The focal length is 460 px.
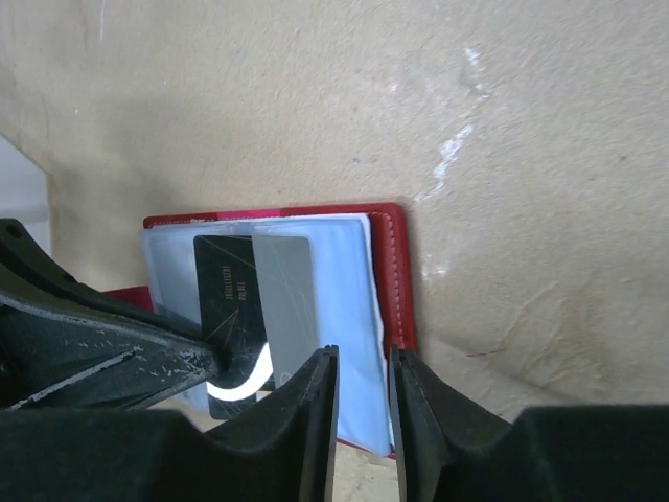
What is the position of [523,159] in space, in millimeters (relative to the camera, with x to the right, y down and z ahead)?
(55, -27, 128)

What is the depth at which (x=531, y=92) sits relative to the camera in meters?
0.123

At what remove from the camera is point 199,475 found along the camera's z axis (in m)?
0.042

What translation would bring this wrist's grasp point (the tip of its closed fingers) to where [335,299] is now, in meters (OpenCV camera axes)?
(-0.009, -0.019, 0.028)

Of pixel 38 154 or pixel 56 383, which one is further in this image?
pixel 38 154

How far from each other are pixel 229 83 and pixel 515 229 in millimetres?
135

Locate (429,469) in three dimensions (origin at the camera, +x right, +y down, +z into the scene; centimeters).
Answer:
(1.5, 3.4, 7.0)

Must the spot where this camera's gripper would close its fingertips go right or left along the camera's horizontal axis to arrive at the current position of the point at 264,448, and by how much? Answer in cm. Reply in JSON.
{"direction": "left", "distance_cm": 1.8}

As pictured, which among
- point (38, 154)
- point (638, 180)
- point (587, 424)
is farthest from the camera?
point (38, 154)

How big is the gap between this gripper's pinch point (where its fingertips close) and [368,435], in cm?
5.2

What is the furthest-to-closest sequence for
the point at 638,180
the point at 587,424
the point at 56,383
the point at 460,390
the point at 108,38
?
the point at 108,38 > the point at 56,383 > the point at 460,390 > the point at 638,180 > the point at 587,424

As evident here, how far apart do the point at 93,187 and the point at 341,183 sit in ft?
0.635

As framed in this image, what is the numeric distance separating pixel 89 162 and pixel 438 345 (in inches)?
9.55

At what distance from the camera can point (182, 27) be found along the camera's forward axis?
20.9cm

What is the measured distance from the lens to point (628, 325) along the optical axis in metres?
0.119

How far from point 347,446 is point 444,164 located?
12.9 cm

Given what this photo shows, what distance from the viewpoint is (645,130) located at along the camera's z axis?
0.353 feet

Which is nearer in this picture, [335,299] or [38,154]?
[335,299]

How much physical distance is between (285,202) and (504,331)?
101mm

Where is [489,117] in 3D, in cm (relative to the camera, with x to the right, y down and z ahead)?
(4.6, -4.0, 13.2)

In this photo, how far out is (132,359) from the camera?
0.197 m

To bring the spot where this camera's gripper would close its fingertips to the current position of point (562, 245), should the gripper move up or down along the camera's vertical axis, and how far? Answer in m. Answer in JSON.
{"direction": "up", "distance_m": 0.039}

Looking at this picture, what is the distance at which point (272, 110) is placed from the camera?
0.608 feet

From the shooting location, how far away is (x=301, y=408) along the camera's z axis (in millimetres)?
88

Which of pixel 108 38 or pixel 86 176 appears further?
pixel 86 176

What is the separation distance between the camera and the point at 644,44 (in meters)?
0.104

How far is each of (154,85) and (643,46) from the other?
0.687 feet
